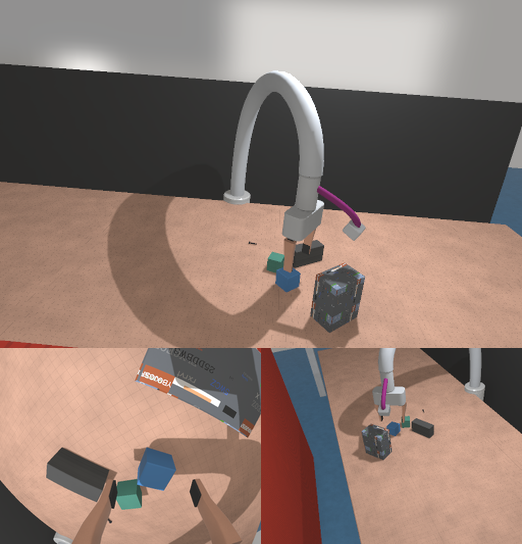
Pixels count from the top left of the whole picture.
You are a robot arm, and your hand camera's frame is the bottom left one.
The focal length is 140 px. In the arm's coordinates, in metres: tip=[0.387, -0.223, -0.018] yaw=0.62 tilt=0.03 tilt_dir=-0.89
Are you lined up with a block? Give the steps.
Block: at (155, 469)
Spot straight below the gripper: (153, 468)
Error right in the image ≈ 0.004 m
Error up in the image ≈ -0.002 m
Image right, in the arm's axes = (cos(yaw), sin(yaw)) = (cos(0.62), sin(0.62)) = (0.814, 0.581)
Image up, in the arm's axes = (-sin(yaw), cos(yaw)) = (-0.581, 0.814)
Move = error right × image right + error up × image up = 0.004 × (0.814, 0.581) + (-0.002) × (-0.581, 0.814) = (0.004, 0.001) m
Goal = tip + move = (0.387, -0.223) + (0.004, 0.001) = (0.391, -0.222) m
Distance to move = √(0.004² + 0.001²) = 0.004 m
Lined up (within 0.02 m)? 0.004 < 0.02, so yes
